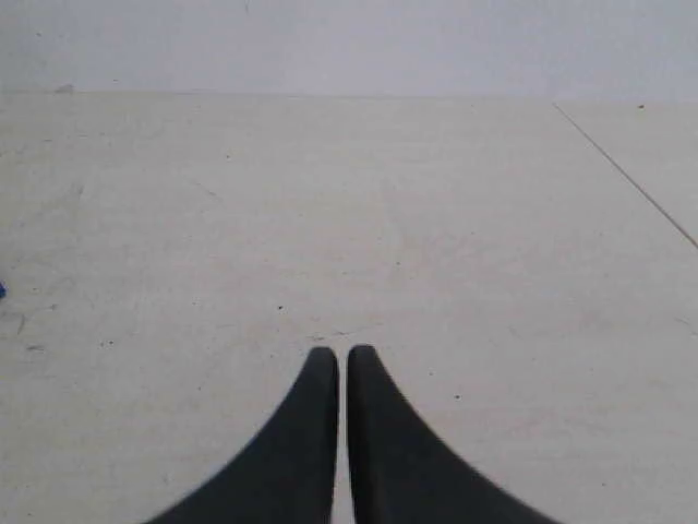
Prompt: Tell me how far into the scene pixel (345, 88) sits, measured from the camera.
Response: 0.655 metres

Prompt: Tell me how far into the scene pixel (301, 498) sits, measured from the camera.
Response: 0.064 metres

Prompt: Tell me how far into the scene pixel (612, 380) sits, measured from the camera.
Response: 0.334 metres

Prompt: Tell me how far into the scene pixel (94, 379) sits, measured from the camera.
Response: 0.316 metres

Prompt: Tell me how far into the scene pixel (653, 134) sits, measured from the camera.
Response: 0.623 metres

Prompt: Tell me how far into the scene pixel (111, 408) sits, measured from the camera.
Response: 0.301 metres

